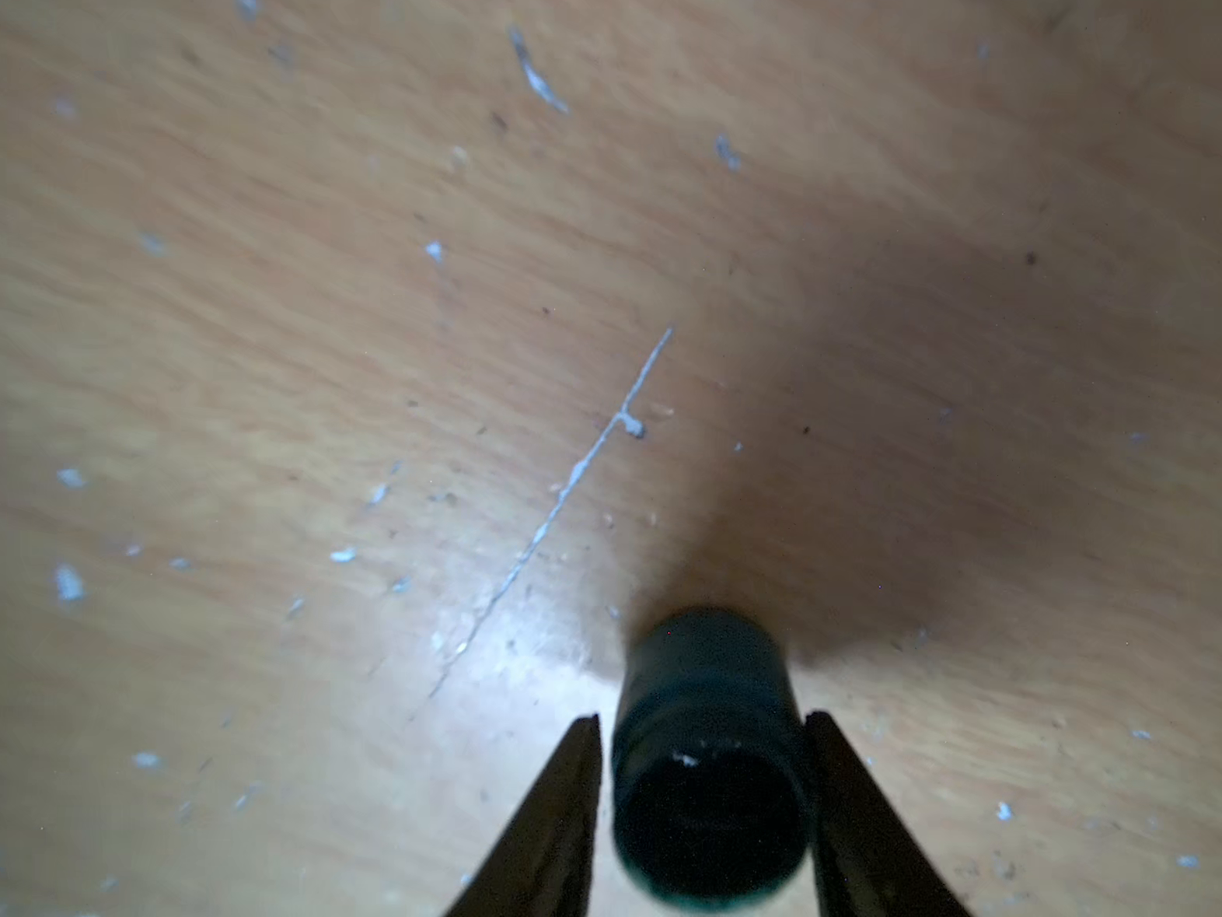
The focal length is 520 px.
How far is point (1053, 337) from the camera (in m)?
0.09
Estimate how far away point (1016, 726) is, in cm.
11.0
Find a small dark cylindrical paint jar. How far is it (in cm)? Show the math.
Pixel: (748, 750)
Edges: (613, 760), (809, 757)
Size in pixels = sqrt((809 - 613)**2 + (760 - 757)**2) = 196 px
True size ~ 3.0 cm
Distance = focal length * true size / size in pixels = 520 * 3.0 / 196 = 8.0 cm
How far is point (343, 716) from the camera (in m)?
0.11
